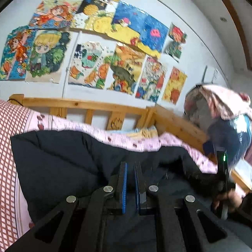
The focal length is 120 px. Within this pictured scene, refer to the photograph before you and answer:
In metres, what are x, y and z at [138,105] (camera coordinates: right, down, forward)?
(0.109, -0.178, 1.021)

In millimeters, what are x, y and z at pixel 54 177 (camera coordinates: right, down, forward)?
(-95, 66, 126)

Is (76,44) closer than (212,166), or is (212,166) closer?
(212,166)

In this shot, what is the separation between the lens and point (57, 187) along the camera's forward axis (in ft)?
0.38

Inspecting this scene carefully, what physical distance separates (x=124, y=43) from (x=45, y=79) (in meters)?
0.58

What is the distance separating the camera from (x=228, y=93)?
476 millimetres

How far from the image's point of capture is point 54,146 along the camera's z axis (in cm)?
15.5

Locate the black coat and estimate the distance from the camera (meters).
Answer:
(60, 161), 0.148 meters

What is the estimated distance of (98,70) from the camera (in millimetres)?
732

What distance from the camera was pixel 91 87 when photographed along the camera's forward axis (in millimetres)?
769

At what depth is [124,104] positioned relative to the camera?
37.61 inches

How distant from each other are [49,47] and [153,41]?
75.8 centimetres

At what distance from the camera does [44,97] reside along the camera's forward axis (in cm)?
64.1

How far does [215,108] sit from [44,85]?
1.01 metres

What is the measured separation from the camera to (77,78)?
0.69 m

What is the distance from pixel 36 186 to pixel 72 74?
0.73 metres

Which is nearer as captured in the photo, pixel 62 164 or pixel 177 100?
pixel 62 164

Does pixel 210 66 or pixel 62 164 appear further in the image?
pixel 210 66
